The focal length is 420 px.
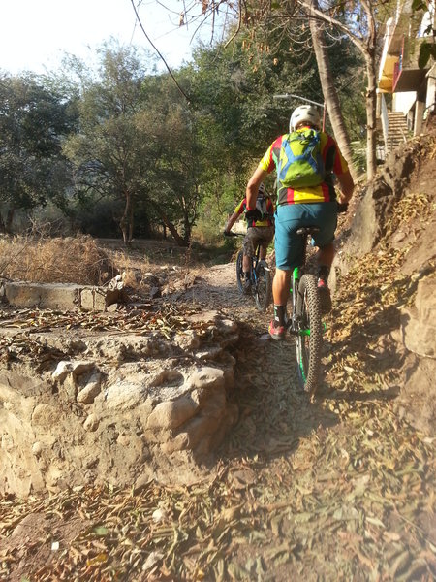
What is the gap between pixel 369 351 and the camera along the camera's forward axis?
130 inches

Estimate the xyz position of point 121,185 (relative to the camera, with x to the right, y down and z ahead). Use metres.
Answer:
(-4.20, -4.59, 18.25)

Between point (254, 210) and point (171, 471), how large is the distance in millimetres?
3377

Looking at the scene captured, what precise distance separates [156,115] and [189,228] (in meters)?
5.51

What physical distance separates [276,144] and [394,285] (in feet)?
5.29

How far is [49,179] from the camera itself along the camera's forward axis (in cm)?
1814

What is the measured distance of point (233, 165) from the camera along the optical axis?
2105 centimetres

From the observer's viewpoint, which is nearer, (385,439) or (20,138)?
(385,439)

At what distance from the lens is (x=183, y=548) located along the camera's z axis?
2.27m

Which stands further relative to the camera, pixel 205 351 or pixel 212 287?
pixel 212 287

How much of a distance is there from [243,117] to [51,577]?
18.2 meters

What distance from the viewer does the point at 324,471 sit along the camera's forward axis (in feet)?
8.32

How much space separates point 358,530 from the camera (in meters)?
2.15

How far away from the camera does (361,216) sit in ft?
16.8

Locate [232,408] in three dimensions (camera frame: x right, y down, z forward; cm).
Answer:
(10, 86, 306)

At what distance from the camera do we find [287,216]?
311 centimetres

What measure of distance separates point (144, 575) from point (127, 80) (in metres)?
19.8

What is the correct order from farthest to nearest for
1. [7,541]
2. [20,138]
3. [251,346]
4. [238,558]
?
[20,138] > [251,346] > [7,541] > [238,558]

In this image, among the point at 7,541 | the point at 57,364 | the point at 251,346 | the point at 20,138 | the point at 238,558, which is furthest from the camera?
the point at 20,138

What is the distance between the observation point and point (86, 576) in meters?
2.23

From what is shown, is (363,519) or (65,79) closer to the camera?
(363,519)

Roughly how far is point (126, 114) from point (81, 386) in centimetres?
1720

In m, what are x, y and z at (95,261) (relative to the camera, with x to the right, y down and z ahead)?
(-2.40, -0.58, 8.20)
